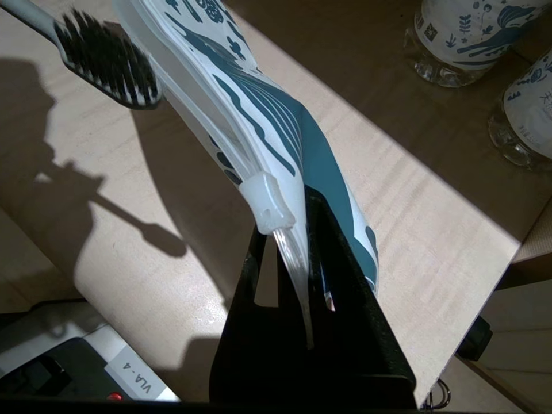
**Order the spot at pixel 20,280 and the spot at pixel 48,375 by distance to the camera: which is closest?
A) the spot at pixel 48,375
B) the spot at pixel 20,280**
A

**the depth at the spot at pixel 58,242?
A) 86.4 centimeters
B) 20.1 centimeters
C) 41.7 centimeters**
B

**Range to the spot at pixel 433,180?
A) 56.2 centimeters
B) 11.6 centimeters
C) 5.3 centimeters
D) 25.6 centimeters**
D

